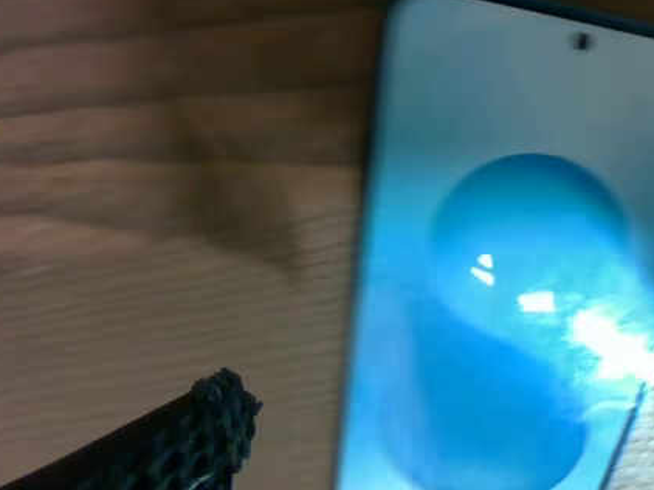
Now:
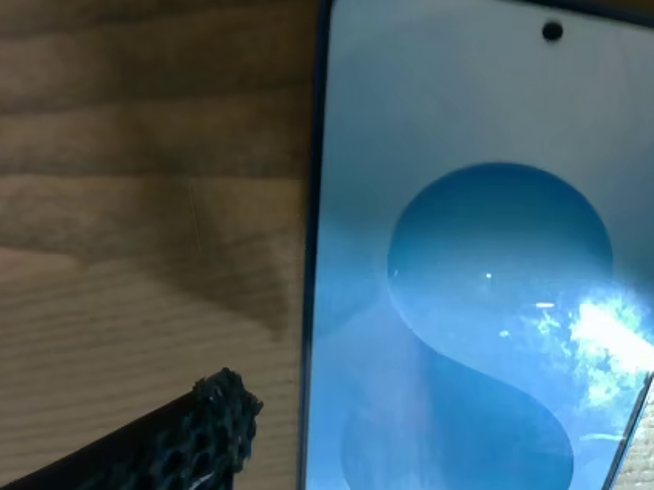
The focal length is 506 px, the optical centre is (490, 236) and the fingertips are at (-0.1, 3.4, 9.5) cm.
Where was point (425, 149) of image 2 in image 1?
[470, 141]
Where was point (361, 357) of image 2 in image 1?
[405, 323]
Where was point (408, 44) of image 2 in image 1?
[459, 51]
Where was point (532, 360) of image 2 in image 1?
[551, 333]
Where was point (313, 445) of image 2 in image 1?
[356, 409]
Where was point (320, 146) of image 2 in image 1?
[372, 138]
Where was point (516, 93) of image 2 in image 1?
[550, 95]
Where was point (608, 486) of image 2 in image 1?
[617, 452]
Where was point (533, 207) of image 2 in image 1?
[560, 193]
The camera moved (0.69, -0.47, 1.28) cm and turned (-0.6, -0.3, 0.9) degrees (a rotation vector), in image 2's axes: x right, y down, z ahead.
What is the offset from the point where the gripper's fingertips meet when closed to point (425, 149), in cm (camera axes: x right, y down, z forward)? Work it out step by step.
Same point in image 1: (470, 141)
Lens distortion: small
Corrected for the turn = (470, 141) rotated by (0.6, 0.3, -0.9) degrees = (471, 136)
Disparity in x = 471 − 425 = 46 px
Pixels from centre = 471 − 490 = -19 px
Depth = (focal length × move right − pixels from centre × move ahead) / disparity = (506 × 0.69 − (-19) × 1.28) / 46 = (349.14 − (-24.32)) / 46 = 373.46 / 46 = 8.1 cm
Right of the camera = (x − centre x) × depth / focal length = (425 − 490) × 8.1 / 506 = -1.0 cm
Down from the camera = (y − centre y) × depth / focal length = (149 − 236) × 8.1 / 506 = -1.4 cm
From the fingertips = (right, down, depth) − fingertips = (-1.0, -1.4, 8.1) − (-0.1, 3.4, 9.5) = (-0.9, -4.8, -1.4) cm
Between the fingers? no
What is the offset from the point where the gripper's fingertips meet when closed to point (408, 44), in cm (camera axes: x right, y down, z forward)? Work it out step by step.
Same point in image 1: (459, 51)
Lens distortion: small
Corrected for the turn = (459, 51) rotated by (0.6, 0.3, -0.9) degrees = (459, 46)
Disparity in x = 459 − 408 = 51 px
Pixels from centre = 459 − 490 = -31 px
Depth = (focal length × move right − pixels from centre × move ahead) / disparity = (506 × 0.69 − (-31) × 1.28) / 51 = (349.14 − (-39.68)) / 51 = 388.82 / 51 = 7.6 cm
Right of the camera = (x − centre x) × depth / focal length = (408 − 490) × 7.6 / 506 = -1.2 cm
Down from the camera = (y − centre y) × depth / focal length = (44 − 236) × 7.6 / 506 = -2.9 cm
From the fingertips = (right, down, depth) − fingertips = (-1.2, -2.9, 7.6) − (-0.1, 3.4, 9.5) = (-1.1, -6.3, -1.9) cm
Between the fingers? no
